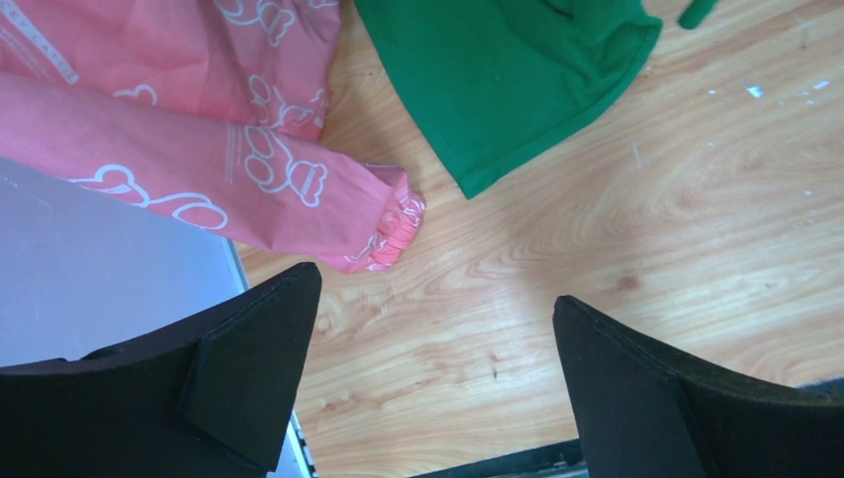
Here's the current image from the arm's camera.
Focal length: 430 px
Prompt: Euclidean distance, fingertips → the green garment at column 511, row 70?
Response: Approx. 28.0 cm.

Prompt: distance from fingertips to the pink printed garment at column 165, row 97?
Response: Approx. 16.9 cm.

